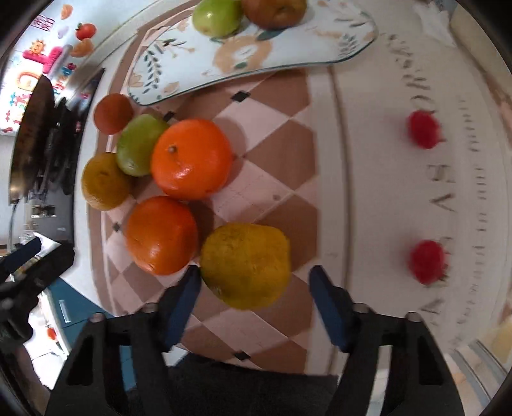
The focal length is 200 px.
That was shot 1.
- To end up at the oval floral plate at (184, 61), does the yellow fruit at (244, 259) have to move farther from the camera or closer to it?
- farther
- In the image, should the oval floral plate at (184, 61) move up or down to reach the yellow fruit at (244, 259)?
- down
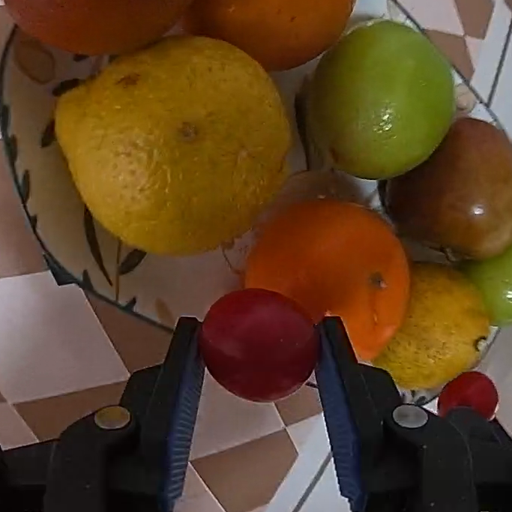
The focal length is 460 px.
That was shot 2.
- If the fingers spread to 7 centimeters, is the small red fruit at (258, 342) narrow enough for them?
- yes
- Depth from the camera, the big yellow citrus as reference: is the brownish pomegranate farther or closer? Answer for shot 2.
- farther
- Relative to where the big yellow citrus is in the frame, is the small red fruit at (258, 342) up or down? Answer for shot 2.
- down
